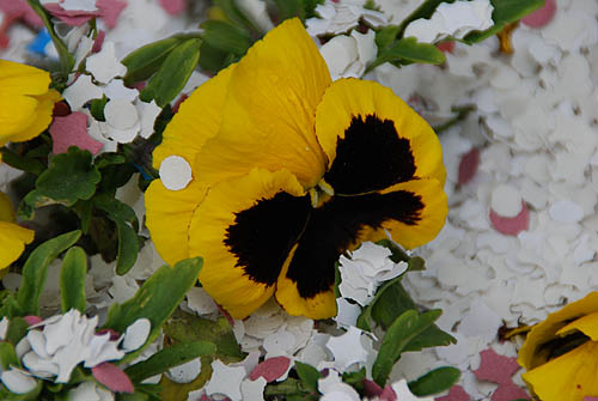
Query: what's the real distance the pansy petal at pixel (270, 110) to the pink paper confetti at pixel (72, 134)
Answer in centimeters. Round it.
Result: 4 centimetres
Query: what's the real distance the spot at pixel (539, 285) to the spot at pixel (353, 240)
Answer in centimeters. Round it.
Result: 5 centimetres
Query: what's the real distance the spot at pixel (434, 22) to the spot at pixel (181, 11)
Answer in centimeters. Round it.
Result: 6 centimetres
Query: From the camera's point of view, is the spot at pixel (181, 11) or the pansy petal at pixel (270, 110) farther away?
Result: the spot at pixel (181, 11)
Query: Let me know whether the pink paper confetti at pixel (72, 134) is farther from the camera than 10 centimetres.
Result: yes
